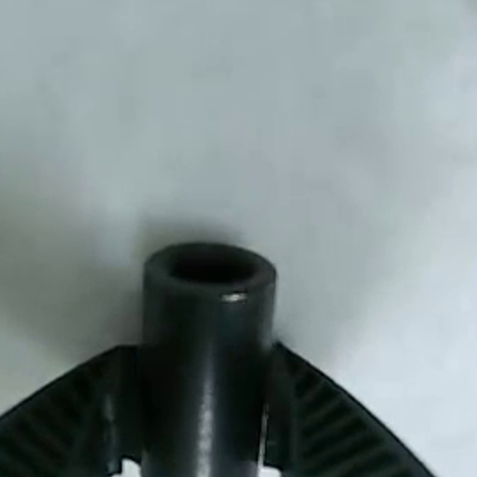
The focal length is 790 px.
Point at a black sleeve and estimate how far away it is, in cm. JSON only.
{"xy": [207, 313], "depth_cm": 11.8}
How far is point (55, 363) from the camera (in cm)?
14.9
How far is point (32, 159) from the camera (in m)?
0.134
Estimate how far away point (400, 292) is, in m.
0.141
